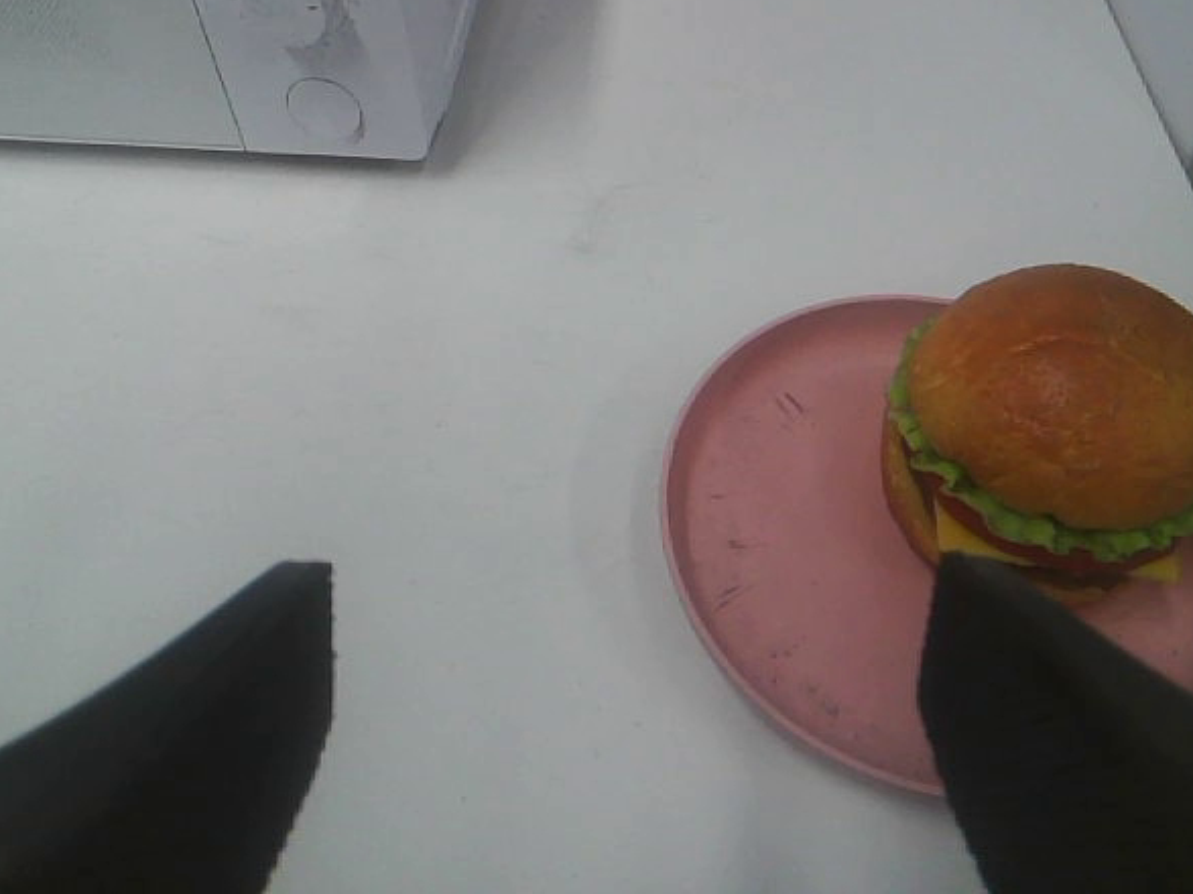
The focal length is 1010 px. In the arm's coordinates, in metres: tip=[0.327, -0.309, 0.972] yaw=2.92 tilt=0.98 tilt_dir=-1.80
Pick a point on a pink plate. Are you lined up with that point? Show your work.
Pink plate: at (773, 508)
Going straight down, the gripper lands: below the picture
Gap right in the picture ≈ 0.065 m
Gap up in the picture ≈ 0.139 m
Picture right, in the arm's axes = (cos(yaw), sin(yaw)) = (cos(2.92), sin(2.92)) = (-0.976, 0.220)
Picture up, in the arm's axes = (-sin(yaw), cos(yaw)) = (-0.220, -0.976)
Move = gap right × picture right + gap up × picture up = 0.065 × (-0.976, 0.220) + 0.139 × (-0.220, -0.976) = (-0.094, -0.121) m
New position = tip + move = (0.327, -0.309) + (-0.094, -0.121) = (0.233, -0.430) m
Length of the move = √((-0.094)² + (-0.121)²) = 0.153 m
Lined up (within 0.02 m)? 0.153 ≥ 0.02, so no
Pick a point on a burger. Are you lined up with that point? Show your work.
Burger: at (1068, 417)
Going straight down, the gripper lands: below the picture
Gap right in the picture ≈ 0.140 m
Gap up in the picture ≈ 0.123 m
Picture right, in the arm's axes = (cos(yaw), sin(yaw)) = (cos(2.92), sin(2.92)) = (-0.976, 0.220)
Picture up, in the arm's axes = (-sin(yaw), cos(yaw)) = (-0.220, -0.976)
Move = gap right × picture right + gap up × picture up = 0.140 × (-0.976, 0.220) + 0.123 × (-0.220, -0.976) = (-0.164, -0.089) m
New position = tip + move = (0.327, -0.309) + (-0.164, -0.089) = (0.163, -0.398) m
Length of the move = √((-0.164)² + (-0.089)²) = 0.187 m
Lined up (within 0.02 m)? 0.187 ≥ 0.02, so no
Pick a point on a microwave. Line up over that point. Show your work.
Microwave: at (226, 23)
Going straight down, the gripper lands: below the picture
Gap right in the picture ≈ -0.173 m
Gap up in the picture ≈ 0.352 m
Picture right, in the arm's axes = (cos(yaw), sin(yaw)) = (cos(2.92), sin(2.92)) = (-0.976, 0.220)
Picture up, in the arm's axes = (-sin(yaw), cos(yaw)) = (-0.220, -0.976)
Move = gap right × picture right + gap up × picture up = -0.173 × (-0.976, 0.220) + 0.352 × (-0.220, -0.976) = (0.091, -0.382) m
New position = tip + move = (0.327, -0.309) + (0.091, -0.382) = (0.418, -0.691) m
Length of the move = √(0.091² + (-0.382)²) = 0.393 m
Already lined up (within 0.02 m)? 0.393 ≥ 0.02, so no
